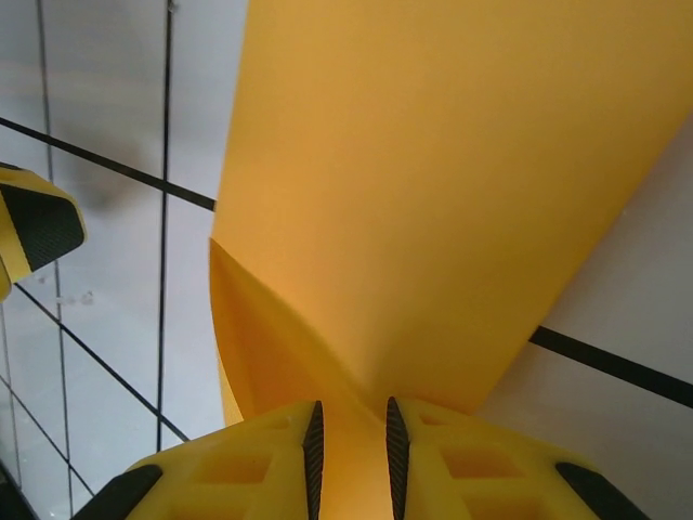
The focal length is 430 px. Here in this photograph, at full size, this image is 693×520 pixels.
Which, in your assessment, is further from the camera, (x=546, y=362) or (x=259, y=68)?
(x=259, y=68)

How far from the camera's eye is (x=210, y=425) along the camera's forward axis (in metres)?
0.161

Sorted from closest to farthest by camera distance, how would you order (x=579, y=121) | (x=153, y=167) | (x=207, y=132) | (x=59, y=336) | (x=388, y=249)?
(x=579, y=121)
(x=388, y=249)
(x=207, y=132)
(x=153, y=167)
(x=59, y=336)

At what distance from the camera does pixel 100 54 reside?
0.162 metres

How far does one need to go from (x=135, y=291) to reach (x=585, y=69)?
17.3 centimetres

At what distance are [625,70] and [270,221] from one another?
0.279 feet

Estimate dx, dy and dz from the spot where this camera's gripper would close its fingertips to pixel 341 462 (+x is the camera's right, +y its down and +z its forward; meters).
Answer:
(-0.003, 0.018, 0.020)

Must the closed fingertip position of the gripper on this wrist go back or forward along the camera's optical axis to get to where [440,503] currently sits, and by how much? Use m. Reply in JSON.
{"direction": "back", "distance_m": 0.039}

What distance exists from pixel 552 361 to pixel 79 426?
267 millimetres

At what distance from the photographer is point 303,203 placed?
0.359 ft

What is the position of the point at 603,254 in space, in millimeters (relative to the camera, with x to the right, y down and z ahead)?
(45, -2, 75)

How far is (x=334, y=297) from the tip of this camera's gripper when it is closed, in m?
0.030

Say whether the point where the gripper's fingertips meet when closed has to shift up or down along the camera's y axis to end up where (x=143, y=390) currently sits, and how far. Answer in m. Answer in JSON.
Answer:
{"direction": "down", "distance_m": 0.022}

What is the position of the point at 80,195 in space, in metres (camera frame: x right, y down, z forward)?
(-0.121, -0.032, 0.194)

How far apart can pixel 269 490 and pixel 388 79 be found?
3.12 inches

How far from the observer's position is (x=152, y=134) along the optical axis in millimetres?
151

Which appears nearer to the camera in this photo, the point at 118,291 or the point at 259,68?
the point at 259,68

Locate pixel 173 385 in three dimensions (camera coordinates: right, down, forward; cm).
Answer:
(-7.0, 4.9, 17.2)

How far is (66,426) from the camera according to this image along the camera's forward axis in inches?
10.31

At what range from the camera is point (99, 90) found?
168 mm

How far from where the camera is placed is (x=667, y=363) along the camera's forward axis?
0.236 ft

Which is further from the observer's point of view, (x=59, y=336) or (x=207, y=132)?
(x=59, y=336)

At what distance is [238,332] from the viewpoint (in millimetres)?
130

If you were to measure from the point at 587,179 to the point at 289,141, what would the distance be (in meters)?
0.069

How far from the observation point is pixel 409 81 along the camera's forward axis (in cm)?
8.7

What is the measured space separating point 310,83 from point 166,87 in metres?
0.066

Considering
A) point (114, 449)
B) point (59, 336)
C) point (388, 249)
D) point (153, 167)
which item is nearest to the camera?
point (388, 249)
